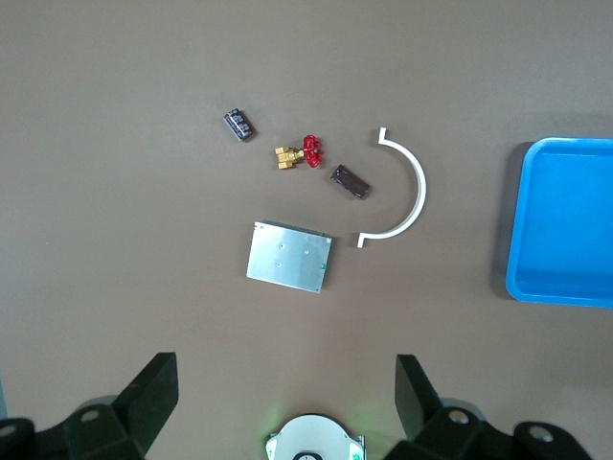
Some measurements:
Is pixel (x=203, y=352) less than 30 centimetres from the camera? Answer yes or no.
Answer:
no
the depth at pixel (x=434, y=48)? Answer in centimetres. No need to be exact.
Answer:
about 57 centimetres
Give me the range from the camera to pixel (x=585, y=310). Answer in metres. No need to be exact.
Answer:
about 0.63 metres
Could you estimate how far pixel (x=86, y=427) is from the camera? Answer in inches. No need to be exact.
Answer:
about 4 inches
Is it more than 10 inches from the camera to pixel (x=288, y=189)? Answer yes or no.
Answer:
yes
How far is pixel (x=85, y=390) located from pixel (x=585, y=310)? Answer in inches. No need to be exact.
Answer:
about 38 inches
